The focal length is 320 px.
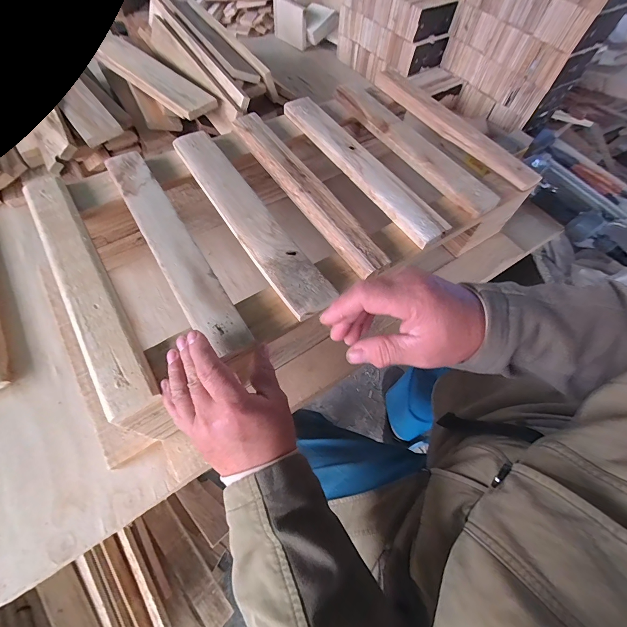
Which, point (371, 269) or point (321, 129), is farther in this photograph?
point (321, 129)

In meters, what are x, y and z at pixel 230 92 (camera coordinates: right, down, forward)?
(-0.147, -0.392, 0.559)

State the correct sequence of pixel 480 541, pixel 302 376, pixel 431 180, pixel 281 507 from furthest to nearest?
pixel 431 180, pixel 302 376, pixel 281 507, pixel 480 541

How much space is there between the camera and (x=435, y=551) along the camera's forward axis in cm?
33.3

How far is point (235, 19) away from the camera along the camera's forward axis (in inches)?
51.12

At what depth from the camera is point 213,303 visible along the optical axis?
13.69 inches

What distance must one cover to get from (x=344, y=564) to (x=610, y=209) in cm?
79.9

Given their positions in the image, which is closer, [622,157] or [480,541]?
[480,541]

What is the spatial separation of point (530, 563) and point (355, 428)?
88.1 cm

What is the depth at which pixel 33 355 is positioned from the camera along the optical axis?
44.9cm

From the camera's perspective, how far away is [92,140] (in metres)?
0.512

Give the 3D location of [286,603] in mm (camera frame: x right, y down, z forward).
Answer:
(-21, 223, 242)

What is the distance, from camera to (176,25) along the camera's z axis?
64.0cm

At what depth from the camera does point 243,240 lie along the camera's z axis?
0.399 meters

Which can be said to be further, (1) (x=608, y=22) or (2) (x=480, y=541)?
(1) (x=608, y=22)

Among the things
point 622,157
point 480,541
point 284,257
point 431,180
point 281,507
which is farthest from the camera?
point 622,157

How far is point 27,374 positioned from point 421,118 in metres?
0.741

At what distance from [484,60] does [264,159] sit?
1.956ft

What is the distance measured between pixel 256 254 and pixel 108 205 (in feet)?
0.761

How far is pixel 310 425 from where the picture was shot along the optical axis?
536mm

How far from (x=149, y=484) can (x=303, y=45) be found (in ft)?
3.723

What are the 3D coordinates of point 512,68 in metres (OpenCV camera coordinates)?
(0.414, -0.509, 0.654)

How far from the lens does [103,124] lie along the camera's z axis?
523 millimetres
